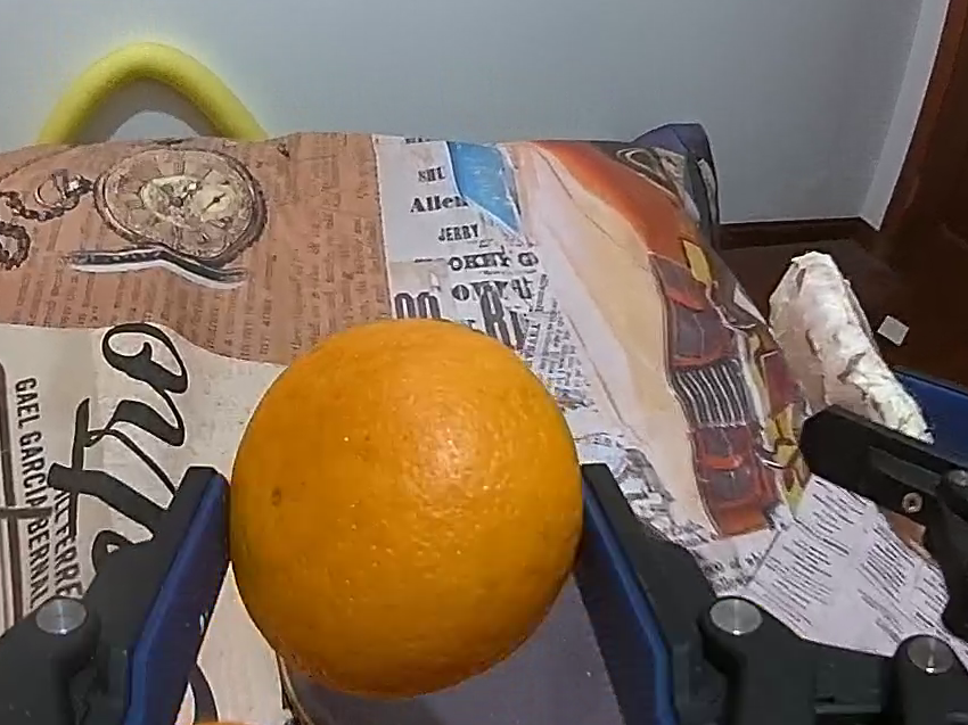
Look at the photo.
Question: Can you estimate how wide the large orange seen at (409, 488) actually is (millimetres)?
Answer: The real width of the large orange seen at (409, 488) is roughly 52 millimetres.

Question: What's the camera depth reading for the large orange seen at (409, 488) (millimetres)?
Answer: The large orange seen at (409, 488) lies at roughly 90 millimetres from the camera.

